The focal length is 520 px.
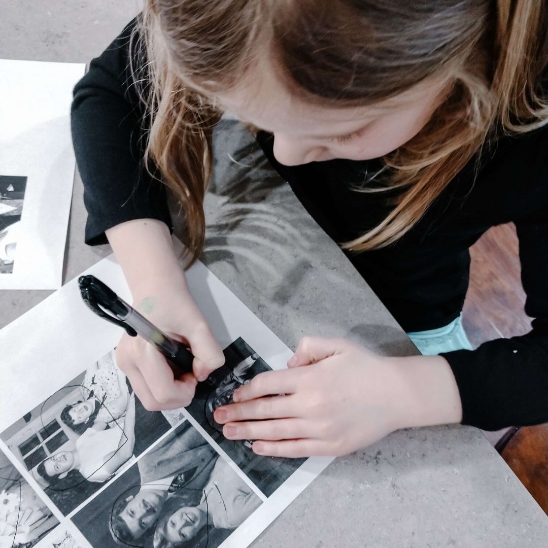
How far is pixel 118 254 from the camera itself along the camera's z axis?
0.49m

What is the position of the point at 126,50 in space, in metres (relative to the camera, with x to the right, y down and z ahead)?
(-0.16, -0.23, 0.55)

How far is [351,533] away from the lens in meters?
0.41

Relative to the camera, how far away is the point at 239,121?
1.82 feet

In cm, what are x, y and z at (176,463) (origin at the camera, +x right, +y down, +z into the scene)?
(-8, 15, 42)

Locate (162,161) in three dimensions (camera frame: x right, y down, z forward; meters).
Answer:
(-0.11, -0.11, 0.51)

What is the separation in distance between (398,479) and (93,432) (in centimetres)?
26

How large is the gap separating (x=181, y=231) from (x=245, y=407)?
0.62 feet

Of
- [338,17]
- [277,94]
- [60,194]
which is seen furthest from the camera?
[60,194]

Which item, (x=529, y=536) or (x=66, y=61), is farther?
(x=66, y=61)

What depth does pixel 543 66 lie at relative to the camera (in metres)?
0.39

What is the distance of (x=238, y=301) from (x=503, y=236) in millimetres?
788

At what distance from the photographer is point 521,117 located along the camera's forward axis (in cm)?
42

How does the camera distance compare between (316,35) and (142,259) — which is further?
(142,259)

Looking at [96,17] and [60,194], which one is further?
[96,17]

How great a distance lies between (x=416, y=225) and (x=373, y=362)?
17 cm

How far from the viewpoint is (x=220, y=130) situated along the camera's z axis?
0.57 metres

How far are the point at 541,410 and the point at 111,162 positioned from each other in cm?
47

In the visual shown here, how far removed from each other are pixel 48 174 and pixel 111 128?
0.08 m

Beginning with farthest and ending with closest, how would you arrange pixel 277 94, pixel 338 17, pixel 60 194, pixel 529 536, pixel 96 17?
pixel 96 17 → pixel 60 194 → pixel 529 536 → pixel 277 94 → pixel 338 17

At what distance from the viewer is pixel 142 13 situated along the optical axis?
0.48 m

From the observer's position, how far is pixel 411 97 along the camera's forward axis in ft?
1.15

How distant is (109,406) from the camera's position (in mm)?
443
